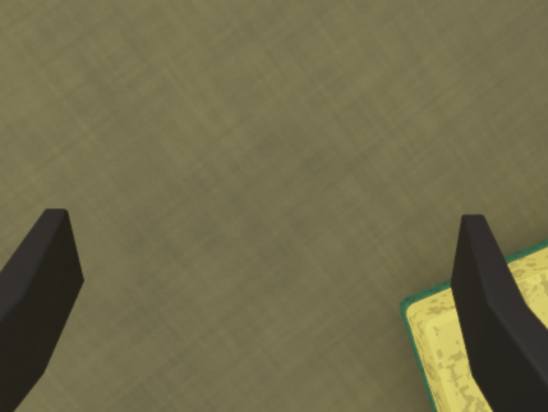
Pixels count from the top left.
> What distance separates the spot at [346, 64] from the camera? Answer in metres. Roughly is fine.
0.20
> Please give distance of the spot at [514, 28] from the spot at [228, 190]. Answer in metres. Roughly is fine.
0.10
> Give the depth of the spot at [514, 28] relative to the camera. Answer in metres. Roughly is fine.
0.21
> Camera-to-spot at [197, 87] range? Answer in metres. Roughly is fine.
0.20
